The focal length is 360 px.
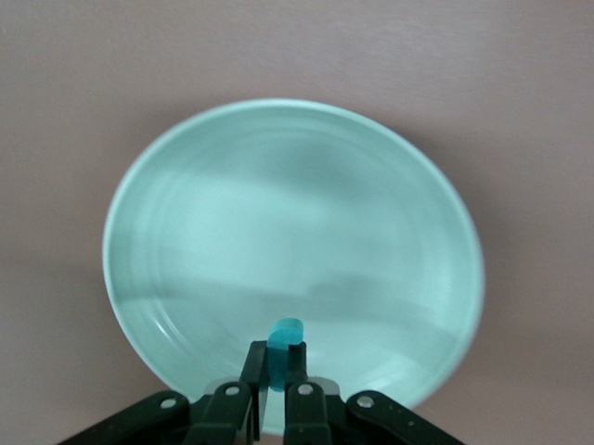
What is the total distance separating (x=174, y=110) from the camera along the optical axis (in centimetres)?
18.4

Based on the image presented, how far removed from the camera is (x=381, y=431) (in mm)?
97

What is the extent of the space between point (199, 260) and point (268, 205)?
0.176 feet

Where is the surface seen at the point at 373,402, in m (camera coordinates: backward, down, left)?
(-0.107, 0.053, -0.022)

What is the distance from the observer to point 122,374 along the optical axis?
25.3cm

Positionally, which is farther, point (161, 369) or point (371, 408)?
point (161, 369)

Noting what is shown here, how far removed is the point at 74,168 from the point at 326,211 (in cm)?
14.3

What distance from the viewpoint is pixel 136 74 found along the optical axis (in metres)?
0.180

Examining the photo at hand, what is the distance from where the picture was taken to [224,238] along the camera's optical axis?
202 mm

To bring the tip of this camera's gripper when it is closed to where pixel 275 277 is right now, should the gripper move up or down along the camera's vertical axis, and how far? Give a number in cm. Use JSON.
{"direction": "up", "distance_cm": 3.3}

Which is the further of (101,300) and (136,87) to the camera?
(101,300)

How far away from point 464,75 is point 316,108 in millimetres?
74

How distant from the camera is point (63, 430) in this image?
0.279 metres

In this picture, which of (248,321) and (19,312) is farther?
(19,312)

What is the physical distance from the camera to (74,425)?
276 mm

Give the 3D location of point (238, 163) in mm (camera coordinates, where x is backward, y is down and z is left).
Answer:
(-185, -32, 31)

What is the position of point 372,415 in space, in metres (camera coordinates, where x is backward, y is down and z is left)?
(-0.102, 0.054, -0.021)

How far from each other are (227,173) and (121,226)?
62 millimetres

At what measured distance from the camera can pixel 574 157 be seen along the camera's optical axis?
0.174 m

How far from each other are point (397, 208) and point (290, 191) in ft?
0.182

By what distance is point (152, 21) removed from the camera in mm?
170

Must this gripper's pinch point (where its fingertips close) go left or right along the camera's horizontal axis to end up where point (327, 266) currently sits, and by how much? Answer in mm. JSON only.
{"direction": "right", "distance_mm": 26}

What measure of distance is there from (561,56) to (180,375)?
0.261m

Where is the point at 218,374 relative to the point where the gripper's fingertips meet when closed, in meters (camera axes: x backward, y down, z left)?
(-0.062, 0.031, 0.041)

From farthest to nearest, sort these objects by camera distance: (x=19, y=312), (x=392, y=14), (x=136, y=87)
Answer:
(x=19, y=312), (x=136, y=87), (x=392, y=14)

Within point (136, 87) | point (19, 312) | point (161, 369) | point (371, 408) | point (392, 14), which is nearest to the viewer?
point (371, 408)

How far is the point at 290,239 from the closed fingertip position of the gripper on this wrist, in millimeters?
65
